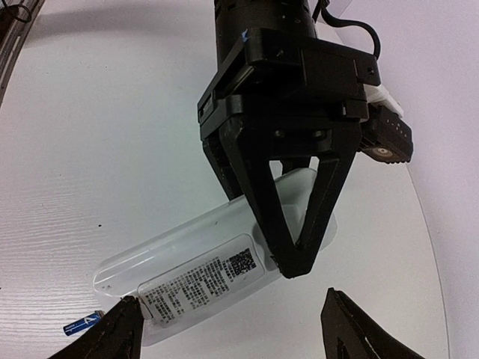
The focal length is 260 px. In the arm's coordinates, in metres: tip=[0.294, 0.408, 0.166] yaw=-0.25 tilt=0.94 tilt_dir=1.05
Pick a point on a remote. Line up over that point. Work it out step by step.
Remote: at (203, 280)
Spot straight below the gripper: (219, 308)
Error right in the picture ≈ -0.009 m
Error up in the picture ≈ 0.013 m
Picture right, in the arm's axes = (cos(yaw), sin(yaw)) = (cos(-0.25), sin(-0.25)) = (0.969, -0.247)
Picture up, in the arm's axes = (-sin(yaw), cos(yaw)) = (0.247, 0.969)
Move = error right * picture right + error up * picture up = -0.009 * (0.969, -0.247) + 0.013 * (0.247, 0.969) = (-0.006, 0.015) m
New position = tip + move = (0.294, 0.408) + (-0.006, 0.015) = (0.288, 0.423) m
Length of the move = sqrt((-0.006)^2 + 0.015^2) = 0.016 m
Lined up already (within 0.02 m)? 0.016 < 0.02, so yes
